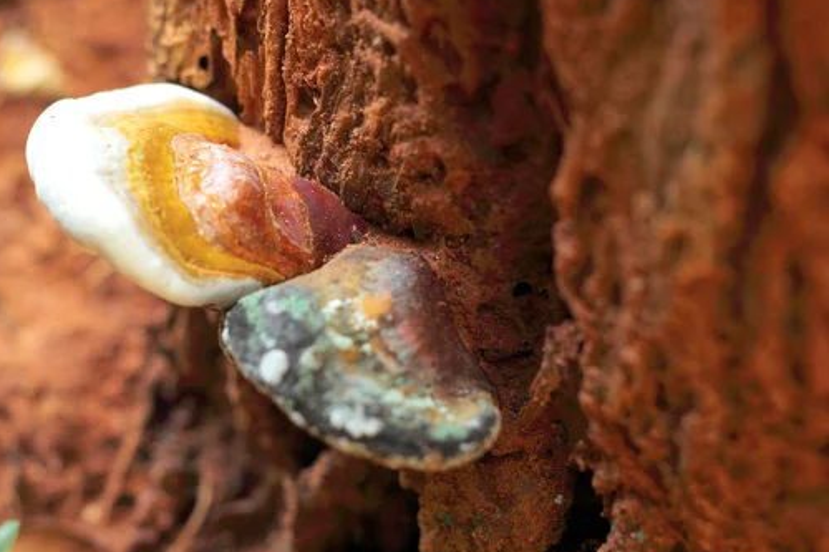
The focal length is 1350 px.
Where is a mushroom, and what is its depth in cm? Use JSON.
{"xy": [179, 194], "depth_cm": 28.4}
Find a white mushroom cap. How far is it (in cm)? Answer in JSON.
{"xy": [108, 208], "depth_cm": 27.0}
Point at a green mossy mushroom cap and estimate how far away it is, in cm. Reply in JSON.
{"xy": [367, 362], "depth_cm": 26.6}
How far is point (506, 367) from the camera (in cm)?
30.6
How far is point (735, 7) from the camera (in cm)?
22.0
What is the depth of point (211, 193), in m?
0.283
